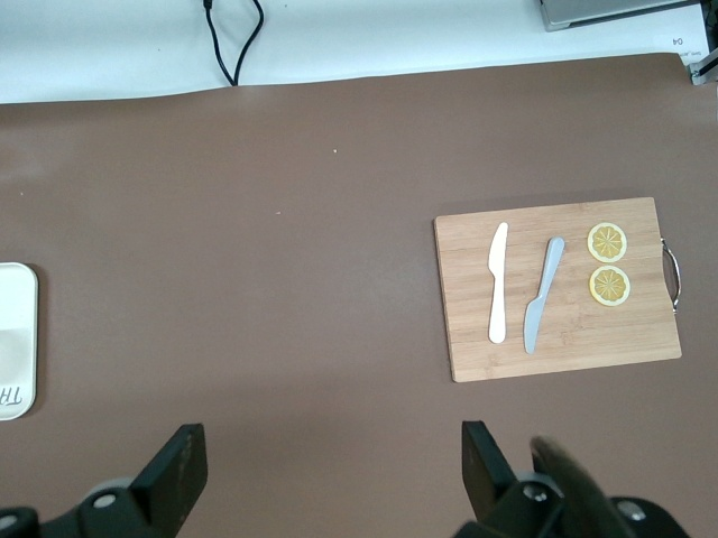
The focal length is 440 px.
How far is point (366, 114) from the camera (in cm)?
66.0
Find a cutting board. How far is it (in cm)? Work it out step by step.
Pixel: (562, 348)
Edge pixels: (442, 300), (664, 276)
Apparent size = √((664 - 442)² + (300 - 276)²) = 223 px
Real size ≈ 32.9 cm
Depth = focal length · real size / apparent size = 440 · 32.9 / 223 = 64.9 cm
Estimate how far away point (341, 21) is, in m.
0.686
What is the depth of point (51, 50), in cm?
67.2
